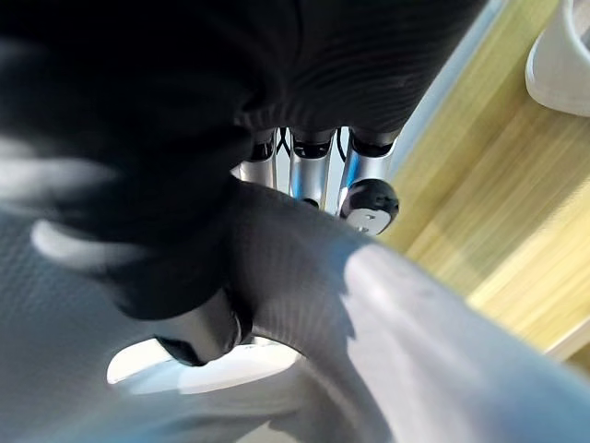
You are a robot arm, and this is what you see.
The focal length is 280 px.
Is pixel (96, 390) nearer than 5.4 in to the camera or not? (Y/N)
Y.
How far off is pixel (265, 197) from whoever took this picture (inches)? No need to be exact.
Looks like 3 in.
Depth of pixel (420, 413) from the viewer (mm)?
About 65 mm.
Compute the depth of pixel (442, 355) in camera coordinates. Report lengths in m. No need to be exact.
Roughly 0.06 m.
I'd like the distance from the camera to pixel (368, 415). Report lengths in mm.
Maybe 76 mm.
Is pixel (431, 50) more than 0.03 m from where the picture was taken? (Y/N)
Y.
